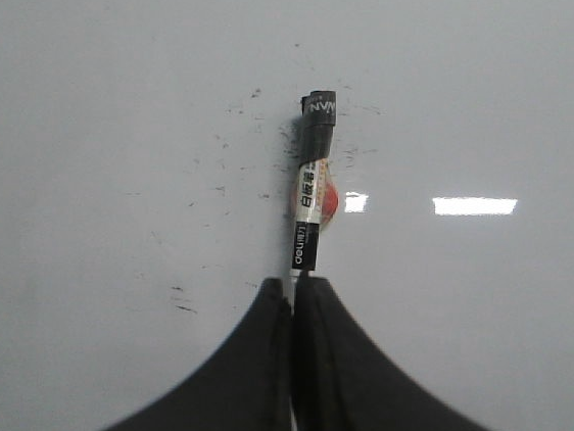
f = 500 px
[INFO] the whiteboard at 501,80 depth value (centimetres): 31.7
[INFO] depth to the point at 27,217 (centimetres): 32.8
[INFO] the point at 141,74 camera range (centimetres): 33.0
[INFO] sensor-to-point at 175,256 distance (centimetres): 32.1
